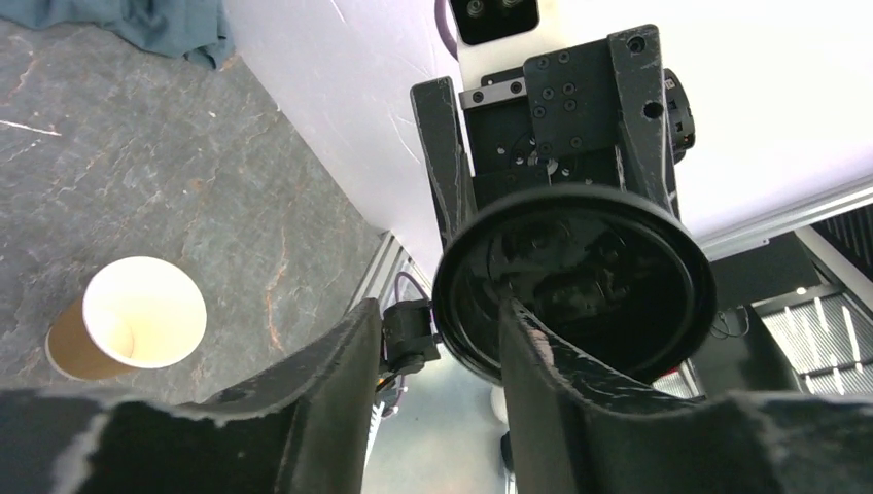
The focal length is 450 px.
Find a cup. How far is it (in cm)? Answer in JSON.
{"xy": [132, 326], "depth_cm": 36.9}
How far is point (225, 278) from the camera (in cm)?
51.5
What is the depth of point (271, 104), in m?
0.720
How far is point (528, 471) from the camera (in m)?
0.097
